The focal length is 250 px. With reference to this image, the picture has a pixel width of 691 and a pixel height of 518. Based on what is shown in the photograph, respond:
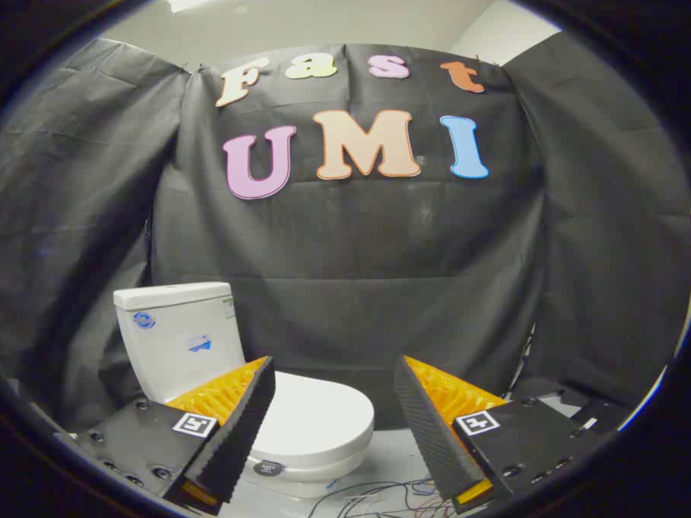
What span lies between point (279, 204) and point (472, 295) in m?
0.73

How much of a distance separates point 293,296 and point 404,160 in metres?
0.62

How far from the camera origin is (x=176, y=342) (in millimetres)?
450

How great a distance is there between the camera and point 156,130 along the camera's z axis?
65.3cm

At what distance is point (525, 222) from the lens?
738 mm

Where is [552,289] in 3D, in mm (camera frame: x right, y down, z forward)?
(757, 120, 676)

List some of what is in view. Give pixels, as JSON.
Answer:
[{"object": "lid", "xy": [311, 419]}]

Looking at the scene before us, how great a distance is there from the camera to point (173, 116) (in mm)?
716

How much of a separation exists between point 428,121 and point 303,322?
0.91 meters

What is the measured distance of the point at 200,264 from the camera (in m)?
0.80

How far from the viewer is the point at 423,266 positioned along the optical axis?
77.3cm

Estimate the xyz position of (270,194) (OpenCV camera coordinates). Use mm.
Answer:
(-244, -245, 775)

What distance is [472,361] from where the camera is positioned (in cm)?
75.1

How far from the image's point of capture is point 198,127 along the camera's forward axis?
0.77 meters

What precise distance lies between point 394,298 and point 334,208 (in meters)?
0.38
